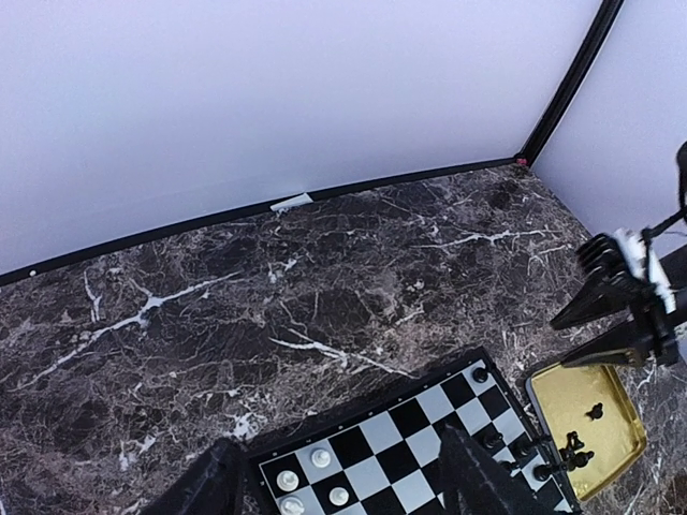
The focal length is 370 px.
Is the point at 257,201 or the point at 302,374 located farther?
the point at 257,201

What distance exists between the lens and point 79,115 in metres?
0.276

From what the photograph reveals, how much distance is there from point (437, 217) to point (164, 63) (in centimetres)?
41.7

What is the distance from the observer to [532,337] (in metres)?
0.429

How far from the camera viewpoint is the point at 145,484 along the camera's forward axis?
0.247 meters

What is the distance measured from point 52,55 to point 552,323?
1.653ft

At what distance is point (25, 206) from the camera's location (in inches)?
11.89

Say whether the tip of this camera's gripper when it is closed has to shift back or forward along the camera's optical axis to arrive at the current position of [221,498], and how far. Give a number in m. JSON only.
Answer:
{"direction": "back", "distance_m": 0.031}

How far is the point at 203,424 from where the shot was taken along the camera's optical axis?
0.968 ft

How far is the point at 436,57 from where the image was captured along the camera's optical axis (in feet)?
1.434

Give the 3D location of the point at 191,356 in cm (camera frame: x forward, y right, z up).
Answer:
(33.2, -13.9, -9.5)

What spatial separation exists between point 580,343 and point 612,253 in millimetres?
337

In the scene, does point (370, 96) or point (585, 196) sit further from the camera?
point (585, 196)

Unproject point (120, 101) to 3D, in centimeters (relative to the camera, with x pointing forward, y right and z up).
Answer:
(29.1, -20.5, 15.1)

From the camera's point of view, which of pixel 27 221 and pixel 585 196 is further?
pixel 585 196

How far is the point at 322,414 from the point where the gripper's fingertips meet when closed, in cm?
25.0

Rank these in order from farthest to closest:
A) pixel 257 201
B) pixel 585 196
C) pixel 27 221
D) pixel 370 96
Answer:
pixel 585 196 → pixel 257 201 → pixel 370 96 → pixel 27 221

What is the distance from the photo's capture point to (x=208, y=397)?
31.2cm

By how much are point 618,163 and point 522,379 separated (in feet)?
1.737

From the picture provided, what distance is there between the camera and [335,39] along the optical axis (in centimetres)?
35.5

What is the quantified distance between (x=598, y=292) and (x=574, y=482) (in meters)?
0.285

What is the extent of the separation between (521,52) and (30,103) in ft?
2.215

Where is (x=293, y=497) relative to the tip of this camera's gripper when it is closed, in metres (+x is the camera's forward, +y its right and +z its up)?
(0.164, -0.036, -0.140)

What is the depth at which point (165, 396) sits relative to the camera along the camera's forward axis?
30.2cm

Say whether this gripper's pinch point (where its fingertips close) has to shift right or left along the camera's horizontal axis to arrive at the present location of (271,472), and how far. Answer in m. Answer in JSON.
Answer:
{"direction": "left", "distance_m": 0.055}

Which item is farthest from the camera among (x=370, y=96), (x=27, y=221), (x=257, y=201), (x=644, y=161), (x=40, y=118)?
(x=644, y=161)

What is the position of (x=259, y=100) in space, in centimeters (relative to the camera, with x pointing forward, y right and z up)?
(37.4, -8.3, 17.4)
